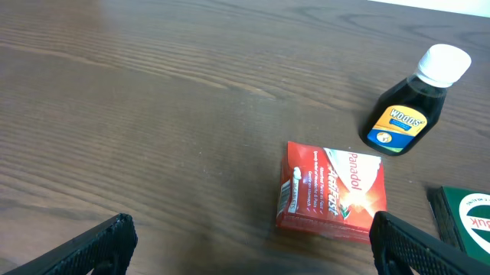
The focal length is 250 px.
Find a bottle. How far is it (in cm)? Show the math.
Location: (403, 117)
Edge pixels: (400, 82), (437, 119)
Span in the image = √((437 − 400)² + (119 − 82)²) = 52 px
Physical span ≈ 4.6 cm
Distance from the camera = focal length × physical span / span in the image = 250 × 4.6 / 52 = 22.1 cm
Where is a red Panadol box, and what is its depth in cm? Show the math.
Location: (332, 195)
Edge pixels: (281, 184), (385, 202)
Span in the image = √((385 − 281)² + (202 − 184)²) = 106 px
Physical span ≈ 8.3 cm
Distance from the camera = focal length × physical span / span in the image = 250 × 8.3 / 106 = 19.6 cm
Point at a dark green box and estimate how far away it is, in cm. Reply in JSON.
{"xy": [460, 205], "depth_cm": 20.4}
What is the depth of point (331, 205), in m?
0.190
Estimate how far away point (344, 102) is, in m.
0.309
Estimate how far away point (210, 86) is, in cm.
31.6
